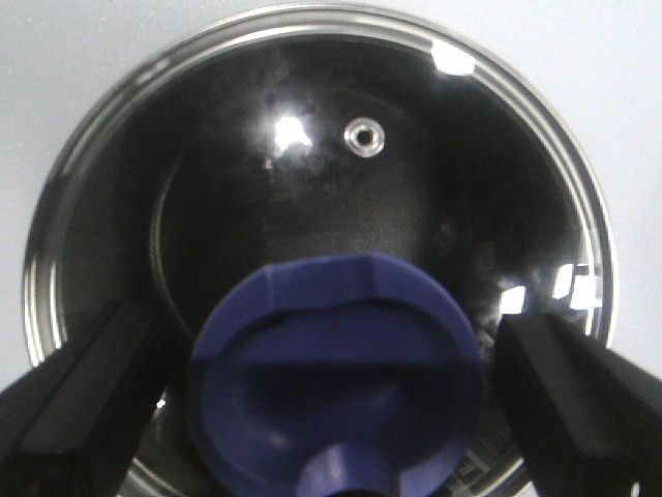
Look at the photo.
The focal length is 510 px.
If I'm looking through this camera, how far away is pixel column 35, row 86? 21.7 cm
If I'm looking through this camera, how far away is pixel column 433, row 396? 10.6 cm
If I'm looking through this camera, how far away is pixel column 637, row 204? 24.2 cm
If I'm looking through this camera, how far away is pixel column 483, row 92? 14.5 cm
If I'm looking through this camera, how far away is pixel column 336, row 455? 10.3 cm
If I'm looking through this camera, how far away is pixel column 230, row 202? 22.5 cm
